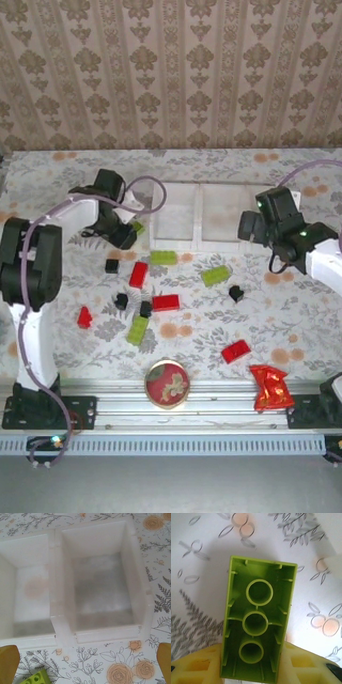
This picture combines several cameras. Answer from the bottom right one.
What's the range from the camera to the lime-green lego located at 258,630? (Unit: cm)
7.9 cm or so.

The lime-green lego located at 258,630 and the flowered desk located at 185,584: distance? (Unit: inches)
Just about 2.2 in.

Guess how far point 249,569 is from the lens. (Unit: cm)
Close to 8.5 cm.

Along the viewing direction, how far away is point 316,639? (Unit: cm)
Estimated at 9.8 cm.

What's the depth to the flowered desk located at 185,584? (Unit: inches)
3.4 in from the camera.

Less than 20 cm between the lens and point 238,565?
Yep.

